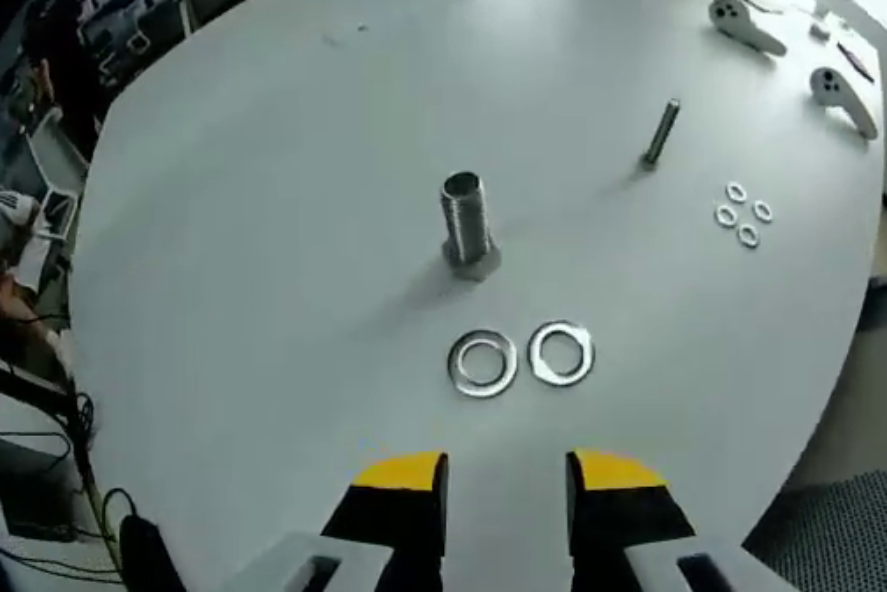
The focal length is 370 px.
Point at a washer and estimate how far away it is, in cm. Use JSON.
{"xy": [557, 327], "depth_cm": 19.2}
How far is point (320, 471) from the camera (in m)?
0.16
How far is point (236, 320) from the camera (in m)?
0.19
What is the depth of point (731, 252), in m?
0.21
